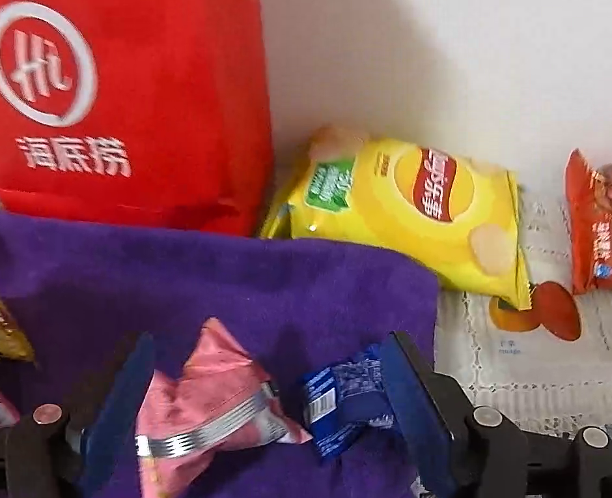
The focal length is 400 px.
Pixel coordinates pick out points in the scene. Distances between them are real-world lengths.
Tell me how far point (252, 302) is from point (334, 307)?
5.2 cm

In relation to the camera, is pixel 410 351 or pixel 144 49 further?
pixel 144 49

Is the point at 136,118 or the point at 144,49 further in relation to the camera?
the point at 136,118

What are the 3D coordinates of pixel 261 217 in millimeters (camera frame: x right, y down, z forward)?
(-31, -22, 281)

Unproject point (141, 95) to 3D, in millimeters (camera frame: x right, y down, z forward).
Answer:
(-83, -78, 181)

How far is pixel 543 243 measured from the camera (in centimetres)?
29.8

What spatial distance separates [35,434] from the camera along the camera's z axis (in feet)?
0.195

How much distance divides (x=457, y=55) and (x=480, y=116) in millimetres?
58

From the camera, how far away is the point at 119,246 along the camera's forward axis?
0.252m

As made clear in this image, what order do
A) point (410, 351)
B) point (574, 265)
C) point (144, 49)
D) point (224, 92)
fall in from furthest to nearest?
point (574, 265) > point (224, 92) > point (144, 49) > point (410, 351)

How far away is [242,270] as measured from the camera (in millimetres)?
248

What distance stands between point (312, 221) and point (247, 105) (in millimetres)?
83

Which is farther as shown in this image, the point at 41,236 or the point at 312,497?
the point at 41,236

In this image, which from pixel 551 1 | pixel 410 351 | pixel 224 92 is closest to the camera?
pixel 410 351

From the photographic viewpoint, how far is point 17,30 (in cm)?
15.1

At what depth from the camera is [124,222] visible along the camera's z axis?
256mm

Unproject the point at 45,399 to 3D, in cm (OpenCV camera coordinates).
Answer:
(-15.9, 9.7, 19.9)

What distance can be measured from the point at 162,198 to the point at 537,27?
0.977 feet

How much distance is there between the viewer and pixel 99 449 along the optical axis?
0.067m

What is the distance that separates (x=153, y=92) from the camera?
0.589ft

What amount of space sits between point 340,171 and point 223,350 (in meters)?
0.145

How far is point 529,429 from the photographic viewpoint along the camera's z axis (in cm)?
19.6

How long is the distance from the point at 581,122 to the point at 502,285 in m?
0.181
